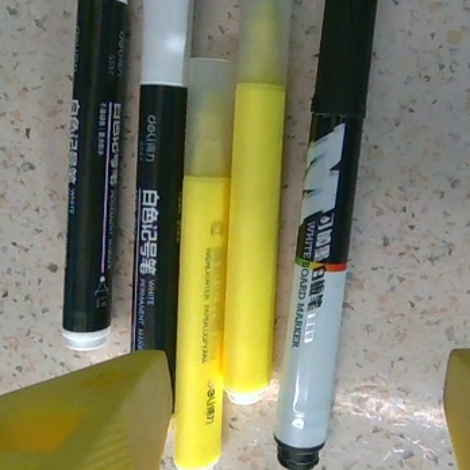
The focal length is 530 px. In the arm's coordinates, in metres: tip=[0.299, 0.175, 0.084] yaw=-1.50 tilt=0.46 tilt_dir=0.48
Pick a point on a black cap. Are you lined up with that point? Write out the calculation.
Black cap: at (347, 38)
Going straight down, the gripper lands at: (347, 291)
Offset right in the image ≈ 0.001 m
Offset up in the image ≈ 0.072 m
Image right, in the arm's axes = (cos(yaw), sin(yaw)) = (cos(-1.50), sin(-1.50)) = (0.071, -0.997)
Image up, in the arm's axes = (-sin(yaw), cos(yaw)) = (0.997, 0.071)
Move = offset right × image right + offset up × image up = 0.001 × (0.071, -0.997) + 0.072 × (0.997, 0.071) = (0.072, 0.004) m
Target = tip + move = (0.299, 0.175) + (0.072, 0.004) = (0.371, 0.179) m
Length of the move = √(0.072² + 0.004²) = 0.072 m
Lined up (within 0.02 m)? 0.072 ≥ 0.02, so no
